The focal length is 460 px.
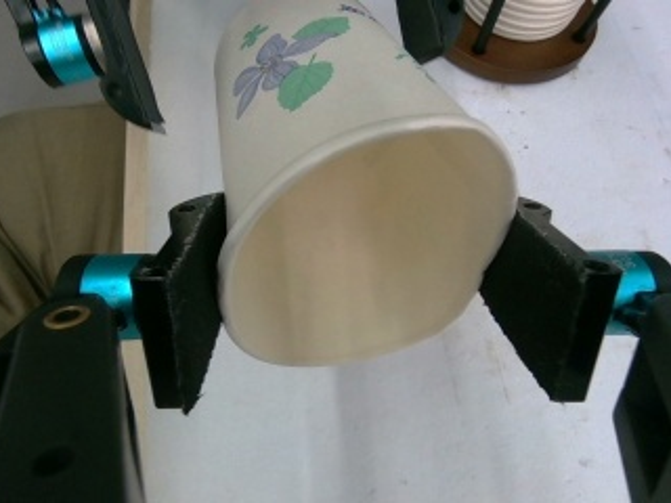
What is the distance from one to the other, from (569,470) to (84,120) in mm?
406

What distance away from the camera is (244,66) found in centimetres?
9.7

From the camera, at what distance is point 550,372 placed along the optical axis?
0.087 m

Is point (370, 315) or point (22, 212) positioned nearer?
point (370, 315)

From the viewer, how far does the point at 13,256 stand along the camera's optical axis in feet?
1.070

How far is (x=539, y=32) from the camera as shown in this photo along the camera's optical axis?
0.272 meters

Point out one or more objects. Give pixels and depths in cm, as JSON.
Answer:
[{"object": "round brown holder", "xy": [529, 49], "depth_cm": 27.6}, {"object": "cup", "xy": [315, 95], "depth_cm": 7.9}]

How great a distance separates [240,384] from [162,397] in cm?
13.6

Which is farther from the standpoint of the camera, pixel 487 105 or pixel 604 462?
pixel 487 105

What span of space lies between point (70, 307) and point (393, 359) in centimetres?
16.8

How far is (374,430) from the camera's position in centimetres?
20.4

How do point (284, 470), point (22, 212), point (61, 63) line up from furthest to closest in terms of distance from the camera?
1. point (22, 212)
2. point (284, 470)
3. point (61, 63)

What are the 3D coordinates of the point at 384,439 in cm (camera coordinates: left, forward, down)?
(-2.2, 20.3, 8.3)

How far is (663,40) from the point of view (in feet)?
0.983

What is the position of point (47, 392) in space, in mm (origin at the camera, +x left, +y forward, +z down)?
(35, 54, 17)

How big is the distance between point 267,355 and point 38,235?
0.317m

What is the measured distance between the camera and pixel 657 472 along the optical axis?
6.8cm

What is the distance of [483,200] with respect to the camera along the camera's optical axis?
9.2 cm
